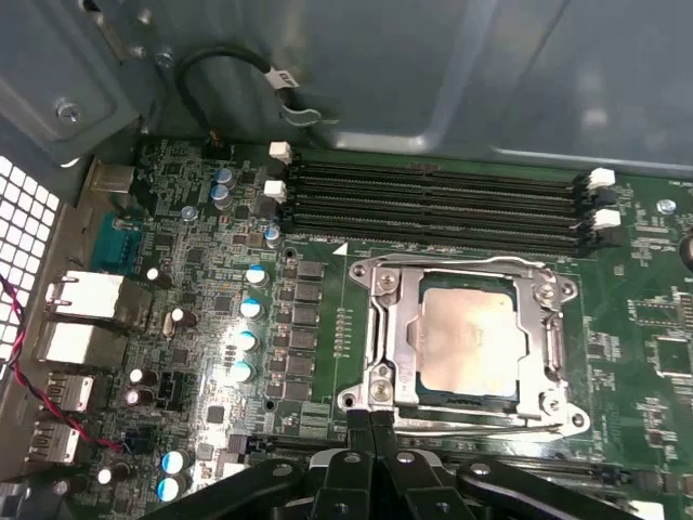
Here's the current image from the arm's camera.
| the cpu at (x=468, y=345) depth (from camera) | 17.6 cm |
| nearest to cam (the green board at (x=196, y=326)|the spot at (x=429, y=53)) | the spot at (x=429, y=53) |
| the metal cover at (x=392, y=330) z-depth | 18.0 cm |
| lens-to-spot at (x=40, y=103) distance | 13.2 cm |
| deeper of the spot at (x=190, y=256) and the spot at (x=556, y=46) | the spot at (x=190, y=256) |
| camera-to-spot at (x=135, y=34) distance | 15.0 cm |
